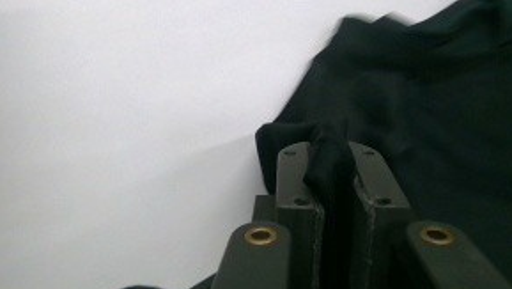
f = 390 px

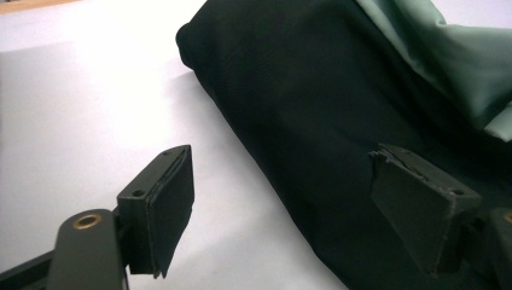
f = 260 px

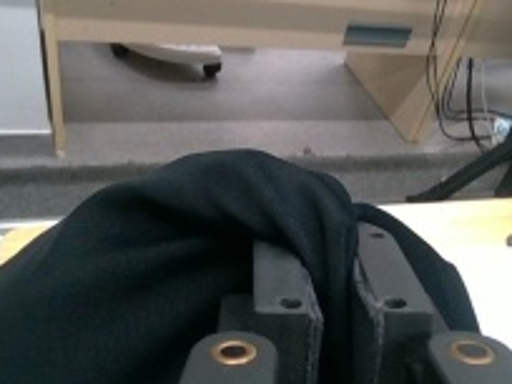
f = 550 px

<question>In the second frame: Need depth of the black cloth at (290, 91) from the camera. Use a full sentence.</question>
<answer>As far as I can tell, the black cloth at (290, 91) is 13.9 cm from the camera.</answer>
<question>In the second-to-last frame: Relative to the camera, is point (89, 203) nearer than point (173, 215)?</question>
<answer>no</answer>
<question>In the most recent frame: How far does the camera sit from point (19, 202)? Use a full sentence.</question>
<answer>From where the picture was taken, point (19, 202) is about 137.6 cm away.</answer>
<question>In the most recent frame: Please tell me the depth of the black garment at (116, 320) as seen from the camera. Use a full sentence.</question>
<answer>The depth of the black garment at (116, 320) is 9.4 cm.</answer>
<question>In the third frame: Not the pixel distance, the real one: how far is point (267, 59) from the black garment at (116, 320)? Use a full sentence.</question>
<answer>The segment joining point (267, 59) and the black garment at (116, 320) has a length of 218.2 cm.</answer>
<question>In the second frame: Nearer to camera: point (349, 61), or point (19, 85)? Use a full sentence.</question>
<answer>Of point (349, 61) and point (19, 85), nearest the camera position is point (349, 61).</answer>
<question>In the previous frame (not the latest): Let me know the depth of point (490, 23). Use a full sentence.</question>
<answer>Relative to the camera, point (490, 23) sits at a depth of 30.5 cm.</answer>
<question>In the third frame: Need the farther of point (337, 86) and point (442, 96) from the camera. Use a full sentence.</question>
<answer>Between point (337, 86) and point (442, 96), the greater distance from the camera belongs to point (337, 86).</answer>
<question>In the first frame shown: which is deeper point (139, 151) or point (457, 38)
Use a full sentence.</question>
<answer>Of point (139, 151) and point (457, 38), the more distant from the viewpoint is point (457, 38).</answer>
